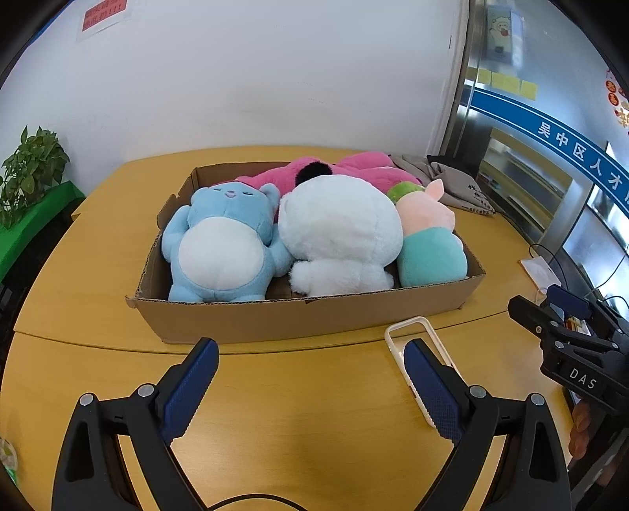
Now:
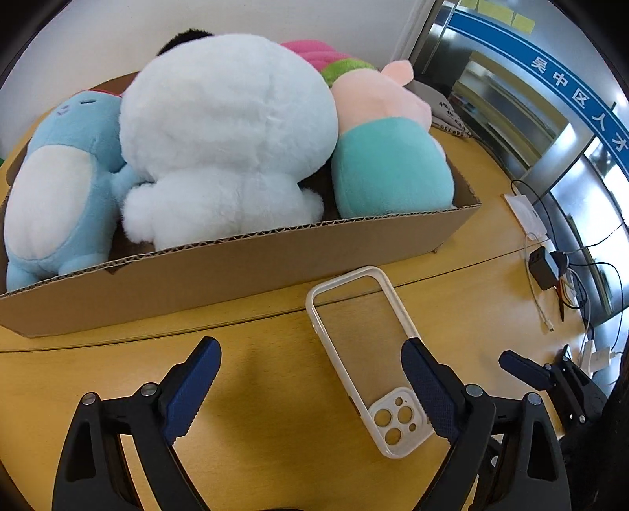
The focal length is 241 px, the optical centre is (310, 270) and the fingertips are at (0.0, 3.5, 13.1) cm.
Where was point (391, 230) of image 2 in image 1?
[430, 294]
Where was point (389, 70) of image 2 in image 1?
[430, 189]
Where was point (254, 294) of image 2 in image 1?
[354, 329]
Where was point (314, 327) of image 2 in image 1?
[390, 349]
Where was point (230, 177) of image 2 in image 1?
[358, 265]
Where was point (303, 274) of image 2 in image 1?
[380, 320]
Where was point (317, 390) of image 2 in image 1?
[392, 383]
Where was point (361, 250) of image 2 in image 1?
[414, 306]
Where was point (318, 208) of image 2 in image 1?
[391, 281]
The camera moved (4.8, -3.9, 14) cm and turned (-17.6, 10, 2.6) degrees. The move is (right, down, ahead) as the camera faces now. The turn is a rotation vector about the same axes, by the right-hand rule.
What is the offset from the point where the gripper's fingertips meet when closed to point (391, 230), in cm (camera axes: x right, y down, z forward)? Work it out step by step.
Same point in image 1: (430, 294)
Lens distortion: too large to triangulate
Estimated depth ≈ 15.3 cm
Right of the camera ≈ 5.4 cm
Down from the camera ≈ -2.7 cm
Offset = (right, down, depth) − fingertips = (5.4, -2.7, 15.3) − (0.0, 3.5, 13.1) = (5.4, -6.2, 2.2) cm
Between the fingers? no
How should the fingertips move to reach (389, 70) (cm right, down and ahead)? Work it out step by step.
Same point in image 1: (430, 189)
Lens distortion: too large to triangulate
Estimated depth ≈ 16.5 cm
Right of the camera ≈ 7.7 cm
Down from the camera ≈ -19.5 cm
Offset = (right, down, depth) − fingertips = (7.7, -19.5, 16.5) − (0.0, 3.5, 13.1) = (7.7, -23.0, 3.4) cm
Between the fingers? no
